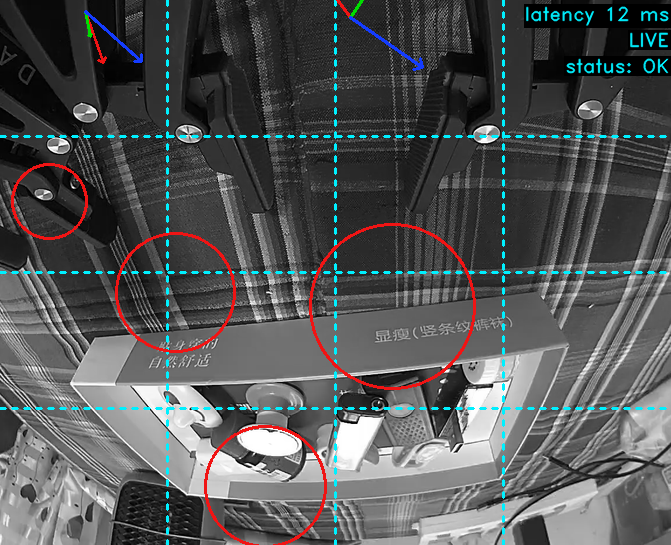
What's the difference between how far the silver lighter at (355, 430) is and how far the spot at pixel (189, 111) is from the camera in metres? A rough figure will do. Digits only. 0.09
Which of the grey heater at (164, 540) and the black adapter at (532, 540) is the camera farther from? black adapter
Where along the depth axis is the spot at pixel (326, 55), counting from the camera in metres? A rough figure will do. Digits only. 0.10
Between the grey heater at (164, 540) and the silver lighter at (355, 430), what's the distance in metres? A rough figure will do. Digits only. 0.23
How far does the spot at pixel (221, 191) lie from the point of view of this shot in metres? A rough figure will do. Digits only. 0.13
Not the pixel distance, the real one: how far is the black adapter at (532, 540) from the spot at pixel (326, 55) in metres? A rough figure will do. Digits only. 0.52
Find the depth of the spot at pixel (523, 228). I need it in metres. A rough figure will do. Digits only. 0.13
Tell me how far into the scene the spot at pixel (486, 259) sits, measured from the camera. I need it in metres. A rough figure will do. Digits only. 0.14
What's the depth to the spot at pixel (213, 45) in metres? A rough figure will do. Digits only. 0.09
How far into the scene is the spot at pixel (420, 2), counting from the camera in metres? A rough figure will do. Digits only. 0.09
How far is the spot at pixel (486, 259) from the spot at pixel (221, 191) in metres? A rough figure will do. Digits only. 0.11
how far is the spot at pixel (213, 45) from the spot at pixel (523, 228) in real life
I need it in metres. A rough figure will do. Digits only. 0.13
